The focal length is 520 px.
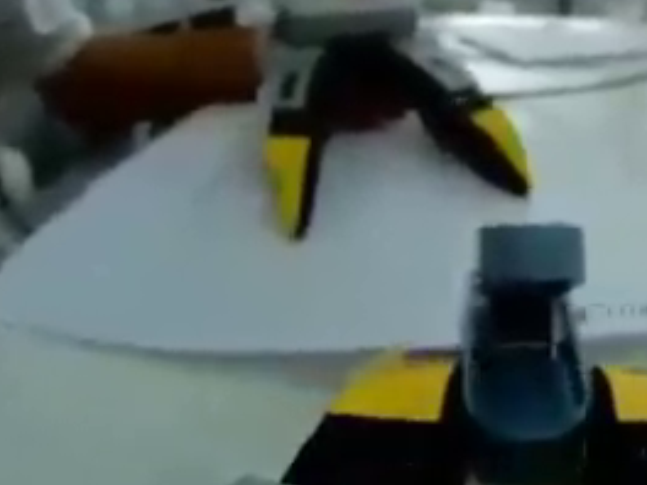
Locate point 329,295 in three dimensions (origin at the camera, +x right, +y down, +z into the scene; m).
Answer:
(0.002, 0.018, 0.183)

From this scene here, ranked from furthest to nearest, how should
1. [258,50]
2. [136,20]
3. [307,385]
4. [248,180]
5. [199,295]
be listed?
[136,20] → [258,50] → [248,180] → [199,295] → [307,385]

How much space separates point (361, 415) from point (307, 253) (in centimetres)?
11.5

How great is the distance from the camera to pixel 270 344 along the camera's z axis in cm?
16.3

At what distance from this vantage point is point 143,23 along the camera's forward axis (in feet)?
6.602

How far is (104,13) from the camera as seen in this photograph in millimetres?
1707

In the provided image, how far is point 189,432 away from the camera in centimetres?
13.5

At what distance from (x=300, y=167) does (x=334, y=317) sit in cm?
8.2

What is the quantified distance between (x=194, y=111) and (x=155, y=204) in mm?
174

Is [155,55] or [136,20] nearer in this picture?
[155,55]

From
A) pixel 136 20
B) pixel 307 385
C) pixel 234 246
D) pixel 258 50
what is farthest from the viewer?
pixel 136 20

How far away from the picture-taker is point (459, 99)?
0.247m

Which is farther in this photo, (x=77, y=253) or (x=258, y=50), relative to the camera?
(x=258, y=50)

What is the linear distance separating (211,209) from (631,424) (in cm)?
20.9

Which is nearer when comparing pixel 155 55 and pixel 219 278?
pixel 219 278

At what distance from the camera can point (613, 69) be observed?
45.1 cm

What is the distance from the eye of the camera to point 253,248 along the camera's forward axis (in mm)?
217

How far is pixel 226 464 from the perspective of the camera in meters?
0.124

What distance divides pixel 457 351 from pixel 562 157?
169 millimetres

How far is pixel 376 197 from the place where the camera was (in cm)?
24.6

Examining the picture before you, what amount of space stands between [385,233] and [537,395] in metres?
0.125

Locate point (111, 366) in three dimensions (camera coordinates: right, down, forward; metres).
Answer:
(-0.072, 0.042, 0.159)

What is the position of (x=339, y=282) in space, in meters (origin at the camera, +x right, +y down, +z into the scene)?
(0.005, 0.014, 0.188)
